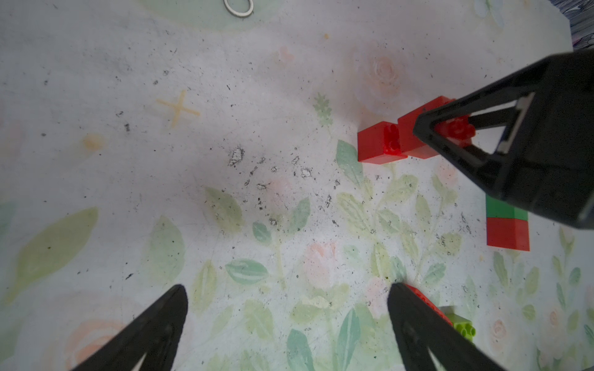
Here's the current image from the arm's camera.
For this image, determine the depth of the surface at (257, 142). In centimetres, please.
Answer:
Estimated at 19.6 cm.
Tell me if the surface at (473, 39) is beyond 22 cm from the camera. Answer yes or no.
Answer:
yes
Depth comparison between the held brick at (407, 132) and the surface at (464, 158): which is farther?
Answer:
The held brick at (407, 132), I'd say.
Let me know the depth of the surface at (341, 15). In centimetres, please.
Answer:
25.1 cm.
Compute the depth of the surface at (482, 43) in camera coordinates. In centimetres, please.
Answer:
The depth is 35.5 cm.
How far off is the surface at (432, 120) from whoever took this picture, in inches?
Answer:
6.1 in or so.
